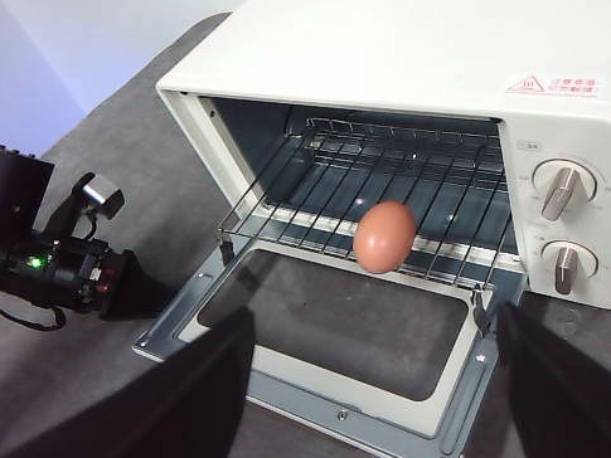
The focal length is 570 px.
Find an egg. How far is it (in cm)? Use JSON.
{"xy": [386, 235], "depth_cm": 41.9}
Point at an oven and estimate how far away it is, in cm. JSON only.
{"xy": [465, 27], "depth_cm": 39.6}
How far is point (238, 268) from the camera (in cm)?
58.2
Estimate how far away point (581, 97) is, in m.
0.311
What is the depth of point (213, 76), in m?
0.443
